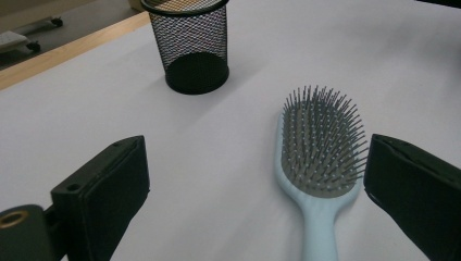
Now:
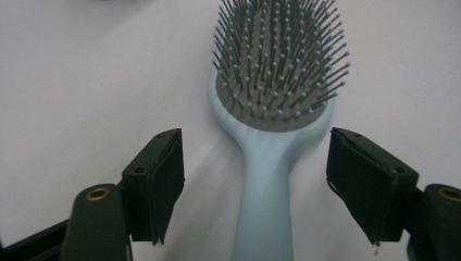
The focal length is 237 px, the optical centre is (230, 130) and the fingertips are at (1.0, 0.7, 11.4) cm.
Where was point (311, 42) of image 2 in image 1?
[344, 142]
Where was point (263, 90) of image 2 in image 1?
[314, 171]
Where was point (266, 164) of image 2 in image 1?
[319, 223]
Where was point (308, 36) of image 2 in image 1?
[342, 137]
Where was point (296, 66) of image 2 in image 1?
[336, 158]
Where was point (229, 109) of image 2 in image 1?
[292, 181]
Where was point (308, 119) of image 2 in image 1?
[344, 192]
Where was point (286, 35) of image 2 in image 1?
[327, 137]
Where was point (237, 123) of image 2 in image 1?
[298, 191]
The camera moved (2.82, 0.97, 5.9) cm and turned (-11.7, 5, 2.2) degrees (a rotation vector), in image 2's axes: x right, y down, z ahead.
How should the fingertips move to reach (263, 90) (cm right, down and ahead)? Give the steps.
Match in image 1: (314, 171)
Lens distortion: small
With the camera's turn undone = (314, 171) rotated by (11.7, -5, -2.2) degrees = (291, 119)
Parallax in y = 119 − 90 = 29 px
Pixels from centre = 119 − 130 = -11 px
Depth = (focal length × move down − pixels from centre × move ahead) ÷ parallax = (237 × 0.97 − (-11) × 5.9) ÷ 29 = (229.89 − (-64.9)) ÷ 29 = 294.79 ÷ 29 = 10.2 cm
Right of the camera = (x − centre x) × depth ÷ focal length = (263 − 230) × 10.2 ÷ 237 = 1.4 cm
Down from the camera = (y − centre y) × depth ÷ focal length = (90 − 130) × 10.2 ÷ 237 = -1.7 cm
From the fingertips = (right, down, depth) − fingertips = (1.4, -1.7, 10.2) − (1.0, 0.7, 11.4) = (0.4, -2.4, -1.2) cm
Between the fingers? no
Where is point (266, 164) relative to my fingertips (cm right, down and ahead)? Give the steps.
Match in image 1: (319, 223)
Lens distortion: small
With the camera's turn undone = (319, 223) rotated by (11.7, -5, -2.2) degrees = (294, 166)
Parallax in x = 294 − 266 = 28 px
Pixels from centre = 294 − 230 = 64 px
Depth = (focal length × move right − pixels from centre × move ahead) ÷ parallax = (237 × 2.82 − 64 × 5.9) ÷ 28 = (668.34 − 377.6) ÷ 28 = 290.74 ÷ 28 = 10.4 cm
Right of the camera = (x − centre x) × depth ÷ focal length = (266 − 230) × 10.4 ÷ 237 = 1.6 cm
Down from the camera = (y − centre y) × depth ÷ focal length = (164 − 130) × 10.4 ÷ 237 = 1.5 cm
From the fingertips = (right, down, depth) − fingertips = (1.6, 1.5, 10.4) − (1.0, 0.7, 11.4) = (0.6, 0.8, -1.0) cm
Between the fingers? yes
